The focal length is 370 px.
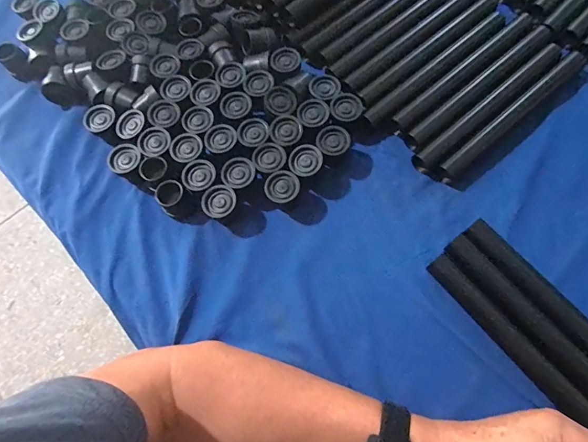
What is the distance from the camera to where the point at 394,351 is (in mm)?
345

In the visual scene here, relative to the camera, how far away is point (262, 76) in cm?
43.9

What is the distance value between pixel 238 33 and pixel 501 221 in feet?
1.25

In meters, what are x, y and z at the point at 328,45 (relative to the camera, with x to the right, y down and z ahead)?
(0.043, -0.215, 0.457)

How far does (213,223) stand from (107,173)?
5.85 inches

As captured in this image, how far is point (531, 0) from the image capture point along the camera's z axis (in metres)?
0.45

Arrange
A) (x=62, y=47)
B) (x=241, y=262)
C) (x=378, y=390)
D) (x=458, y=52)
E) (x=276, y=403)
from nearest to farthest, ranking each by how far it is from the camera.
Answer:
1. (x=276, y=403)
2. (x=378, y=390)
3. (x=241, y=262)
4. (x=458, y=52)
5. (x=62, y=47)

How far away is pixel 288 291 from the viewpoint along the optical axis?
375 millimetres

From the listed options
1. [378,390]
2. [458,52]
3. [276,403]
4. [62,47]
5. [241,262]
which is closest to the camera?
[276,403]

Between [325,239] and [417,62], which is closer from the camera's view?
[325,239]

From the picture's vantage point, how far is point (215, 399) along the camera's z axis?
0.28 metres

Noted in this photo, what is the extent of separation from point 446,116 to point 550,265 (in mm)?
189

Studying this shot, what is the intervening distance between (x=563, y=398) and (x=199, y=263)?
0.35 metres

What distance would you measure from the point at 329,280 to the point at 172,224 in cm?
18.1

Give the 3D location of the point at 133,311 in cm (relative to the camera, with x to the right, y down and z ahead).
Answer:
(-16.3, 9.3, 38.9)

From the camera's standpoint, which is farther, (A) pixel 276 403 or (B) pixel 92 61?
(B) pixel 92 61

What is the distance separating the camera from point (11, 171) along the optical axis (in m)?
0.46

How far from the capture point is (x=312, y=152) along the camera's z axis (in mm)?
391

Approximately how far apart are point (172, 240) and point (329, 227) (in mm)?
169

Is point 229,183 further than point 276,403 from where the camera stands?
Yes

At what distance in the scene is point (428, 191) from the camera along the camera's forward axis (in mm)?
397

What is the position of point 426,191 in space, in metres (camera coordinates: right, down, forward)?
(0.145, -0.032, 0.397)

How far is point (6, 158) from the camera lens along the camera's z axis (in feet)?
1.54
